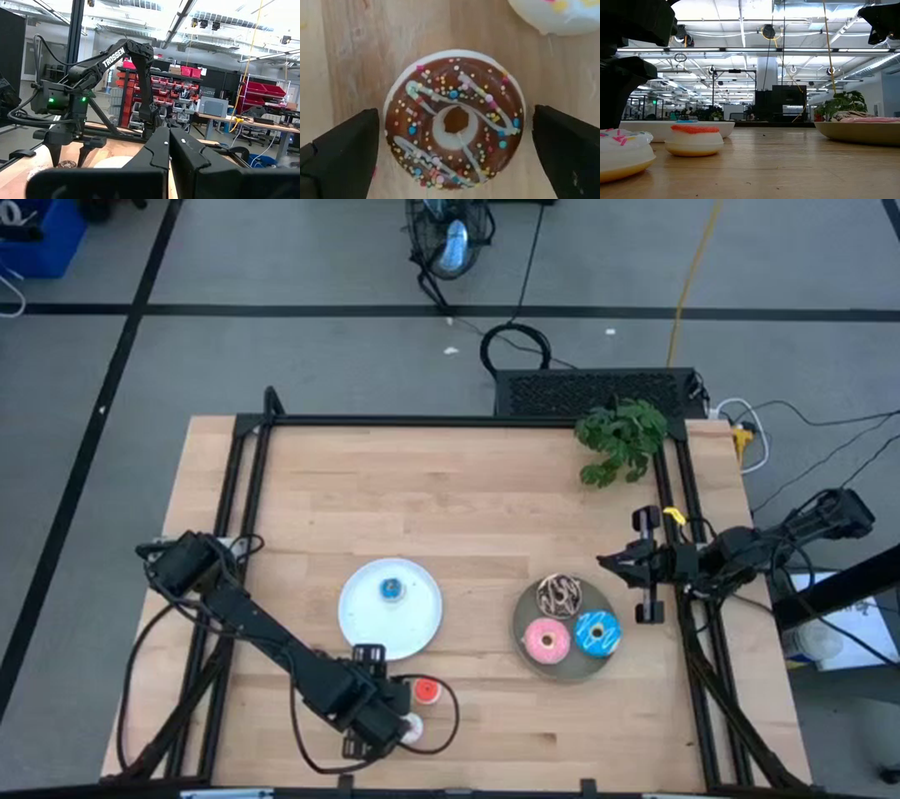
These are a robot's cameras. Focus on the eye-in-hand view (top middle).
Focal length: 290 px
The width of the tiny brown donut seen at (x=454, y=120) is 4.4cm.
